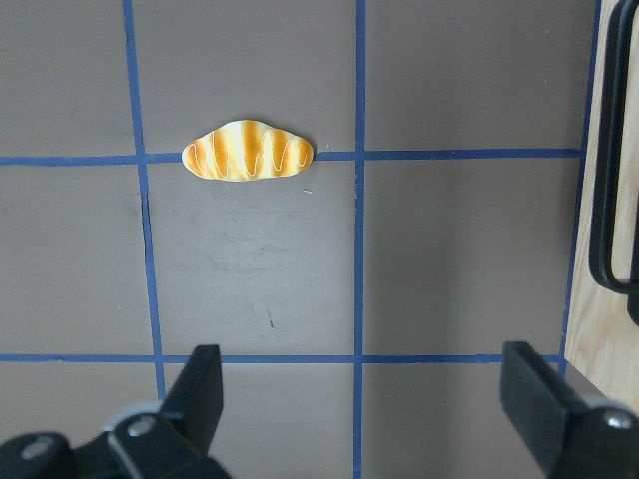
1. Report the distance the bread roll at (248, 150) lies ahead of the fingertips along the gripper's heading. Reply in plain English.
The forward distance from the fingertips along the gripper's axis to the bread roll at (248, 150) is 13.0 inches.
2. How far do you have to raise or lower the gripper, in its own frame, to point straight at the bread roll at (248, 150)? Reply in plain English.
The gripper's vertical error to the bread roll at (248, 150), expressed in its own frame, is 2.4 inches up.
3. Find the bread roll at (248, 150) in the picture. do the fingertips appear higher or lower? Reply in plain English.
In the picture, the fingertips appear lower than the bread roll at (248, 150).
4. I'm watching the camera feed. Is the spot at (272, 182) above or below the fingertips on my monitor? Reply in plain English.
The spot at (272, 182) appears above the fingertips in the photo.
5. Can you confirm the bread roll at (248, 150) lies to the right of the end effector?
No
